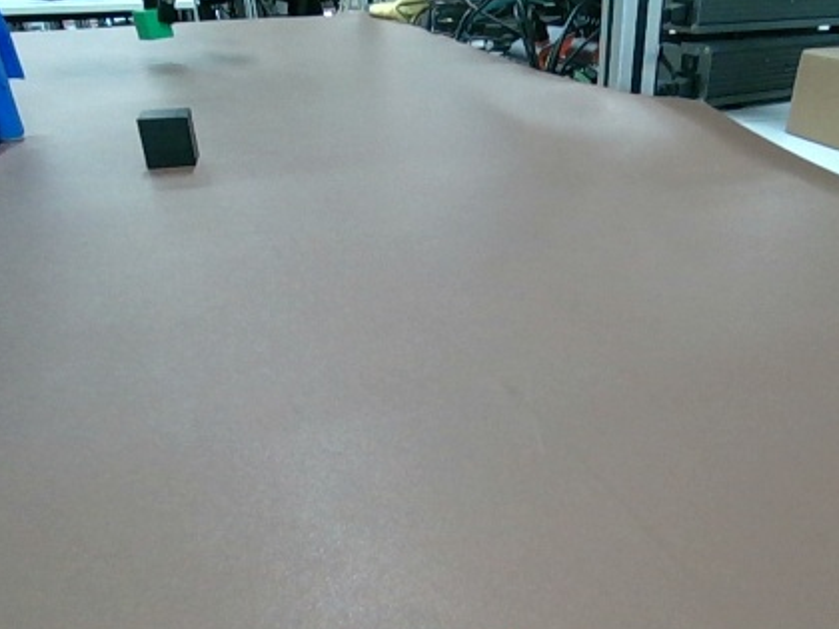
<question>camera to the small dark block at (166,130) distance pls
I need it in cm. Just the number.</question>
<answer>55.4</answer>
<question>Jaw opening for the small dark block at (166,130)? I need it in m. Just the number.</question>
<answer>0.038</answer>
